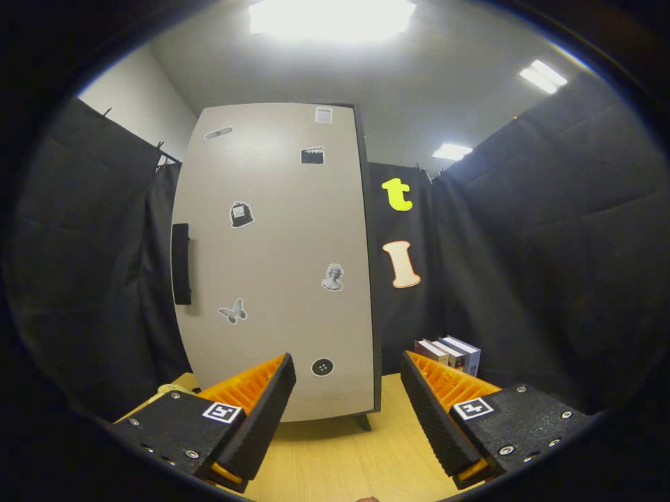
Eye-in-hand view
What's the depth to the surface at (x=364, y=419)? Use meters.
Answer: About 0.384 meters.
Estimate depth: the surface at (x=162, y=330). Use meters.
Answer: About 0.950 meters.
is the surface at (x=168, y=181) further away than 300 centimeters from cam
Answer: Nope.
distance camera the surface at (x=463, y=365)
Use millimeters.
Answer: About 430 millimeters.
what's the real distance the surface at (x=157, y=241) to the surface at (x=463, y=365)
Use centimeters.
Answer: About 164.3 centimeters.
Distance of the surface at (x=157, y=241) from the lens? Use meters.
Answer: About 1.119 meters.
